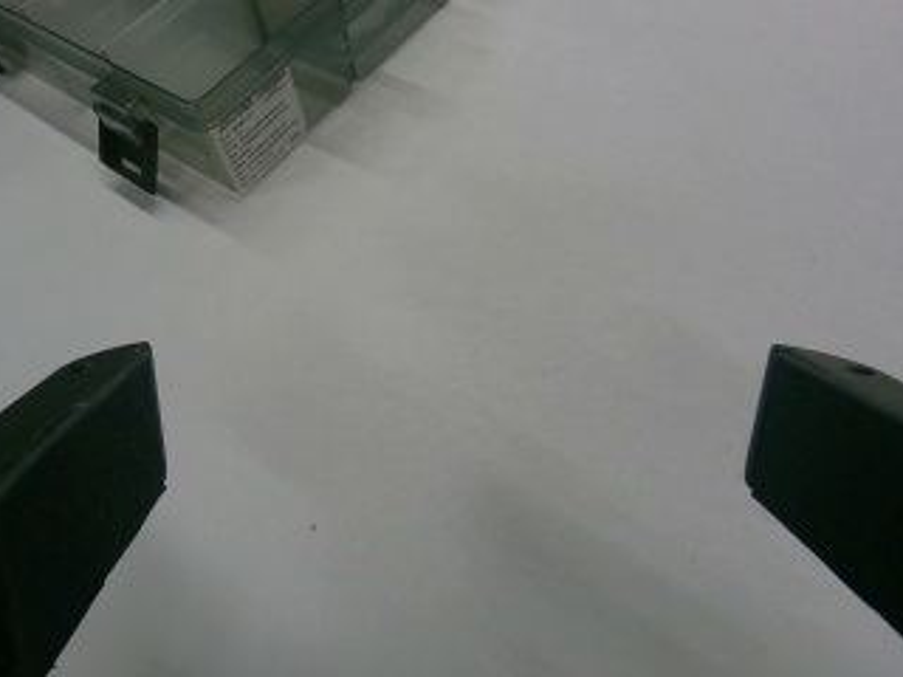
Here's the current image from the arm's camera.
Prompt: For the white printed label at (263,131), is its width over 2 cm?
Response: yes

